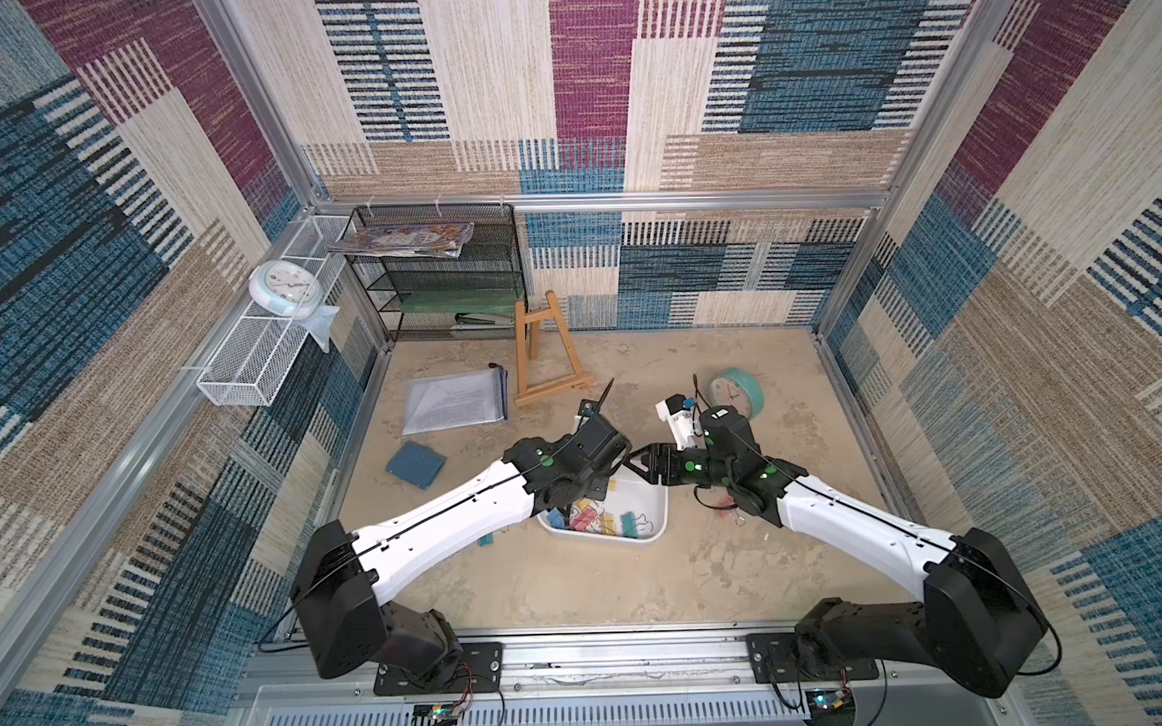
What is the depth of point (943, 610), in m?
0.413
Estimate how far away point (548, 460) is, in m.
0.541
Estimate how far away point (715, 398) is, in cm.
105.3
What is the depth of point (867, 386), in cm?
108.5
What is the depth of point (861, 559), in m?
0.516
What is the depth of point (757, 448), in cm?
65.7
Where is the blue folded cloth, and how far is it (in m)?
(413, 460), 0.978 m
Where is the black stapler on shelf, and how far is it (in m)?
(463, 317), 1.121 m
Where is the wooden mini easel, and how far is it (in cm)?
(548, 363), 116.9 cm
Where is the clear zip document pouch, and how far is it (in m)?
(435, 403), 1.081 m
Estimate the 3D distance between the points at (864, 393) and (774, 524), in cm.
66.1
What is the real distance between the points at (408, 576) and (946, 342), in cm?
95.9
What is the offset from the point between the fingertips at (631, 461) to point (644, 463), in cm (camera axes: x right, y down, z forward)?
2.5, 0.7, 1.6
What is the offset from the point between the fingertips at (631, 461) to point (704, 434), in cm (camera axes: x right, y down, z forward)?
9.1, -6.7, -14.8
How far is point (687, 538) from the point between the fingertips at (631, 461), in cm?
21.0
